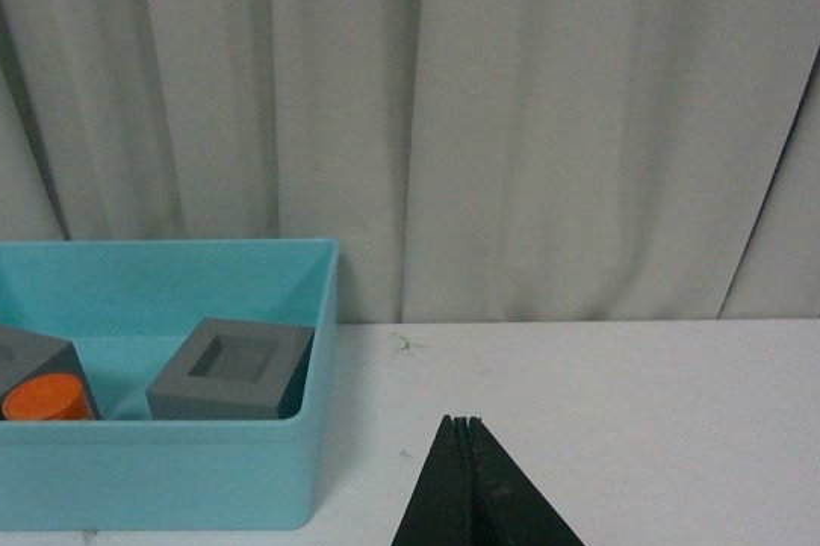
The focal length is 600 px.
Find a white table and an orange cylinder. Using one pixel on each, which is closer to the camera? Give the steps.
White table: pixel (660, 440), depth: about 46.5 cm
Orange cylinder: pixel (47, 398), depth: about 37.9 cm
Depths: 37.9 < 46.5
Answer: orange cylinder
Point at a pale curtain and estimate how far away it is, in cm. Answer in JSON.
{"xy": [509, 106], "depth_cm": 47.1}
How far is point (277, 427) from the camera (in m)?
0.332
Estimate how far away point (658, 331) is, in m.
0.589
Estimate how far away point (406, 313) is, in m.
0.595
